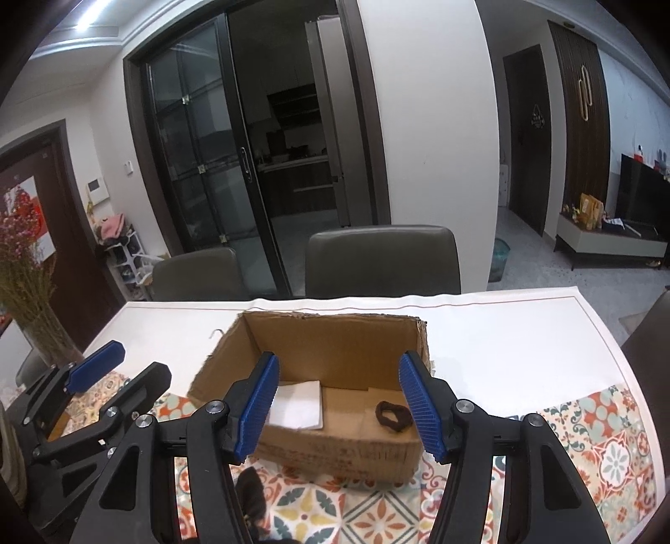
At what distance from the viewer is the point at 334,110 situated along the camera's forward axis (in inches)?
46.26

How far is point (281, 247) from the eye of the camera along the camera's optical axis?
2644 millimetres

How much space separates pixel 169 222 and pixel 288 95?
233.8 centimetres

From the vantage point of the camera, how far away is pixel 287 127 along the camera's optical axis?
2.933 meters

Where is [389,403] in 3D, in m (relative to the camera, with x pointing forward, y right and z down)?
(0.320, 0.068, 0.156)

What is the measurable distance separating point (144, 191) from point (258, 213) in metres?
0.914

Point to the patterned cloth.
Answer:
[607, 452]

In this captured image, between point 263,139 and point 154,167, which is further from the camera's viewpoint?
point 263,139

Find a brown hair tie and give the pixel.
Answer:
(393, 416)

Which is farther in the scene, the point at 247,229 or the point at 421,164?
the point at 247,229

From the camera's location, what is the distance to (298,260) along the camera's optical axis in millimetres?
2352

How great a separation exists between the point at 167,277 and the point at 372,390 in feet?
2.328

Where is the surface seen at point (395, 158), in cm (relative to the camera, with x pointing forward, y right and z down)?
(109.3, 26.9, -61.3)

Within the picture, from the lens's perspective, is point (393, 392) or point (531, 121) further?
point (531, 121)

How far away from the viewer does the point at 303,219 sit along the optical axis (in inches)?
128.65

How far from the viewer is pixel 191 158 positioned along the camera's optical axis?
51.28 inches

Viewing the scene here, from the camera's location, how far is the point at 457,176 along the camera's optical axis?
3.543ft

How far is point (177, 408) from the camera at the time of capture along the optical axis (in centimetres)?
36.8

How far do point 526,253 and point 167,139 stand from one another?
9.830 ft
